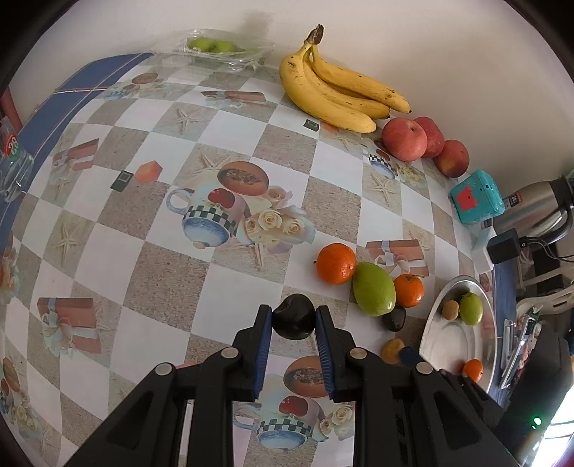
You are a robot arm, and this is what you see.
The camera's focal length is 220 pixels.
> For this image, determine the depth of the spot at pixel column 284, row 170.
The camera is 22.4cm from the spot at pixel column 284, row 170.
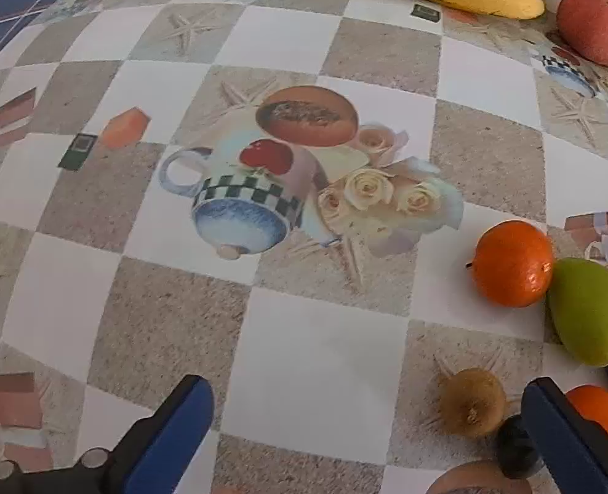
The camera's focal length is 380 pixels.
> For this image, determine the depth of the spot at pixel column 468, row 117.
The camera is 18.3cm from the spot at pixel column 468, row 117.
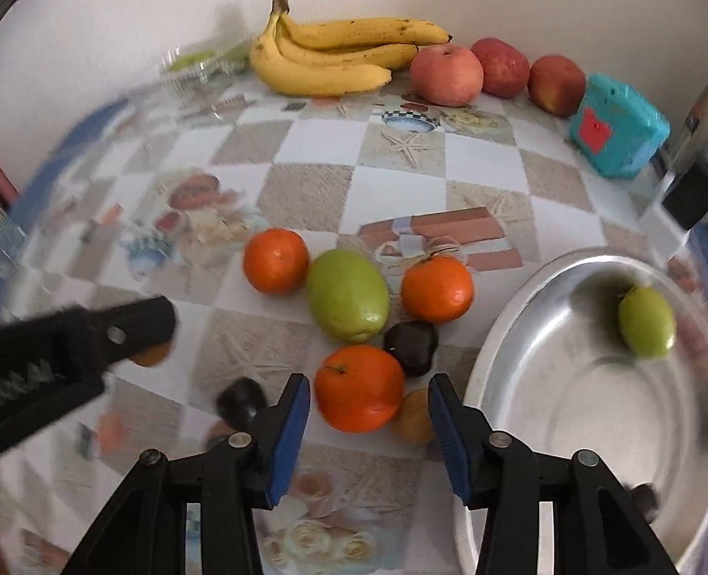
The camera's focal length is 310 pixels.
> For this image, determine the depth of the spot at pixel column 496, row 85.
The camera is 25.5cm from the spot at pixel column 496, row 85.
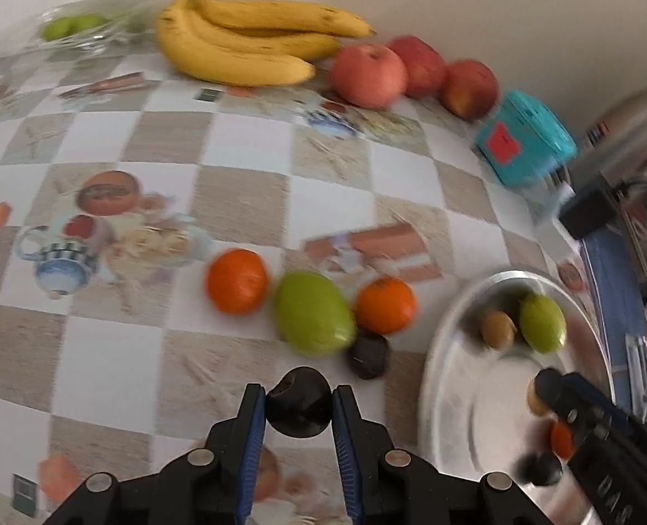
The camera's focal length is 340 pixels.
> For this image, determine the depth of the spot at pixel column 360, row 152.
The camera is 27.6cm from the spot at pixel column 360, row 152.
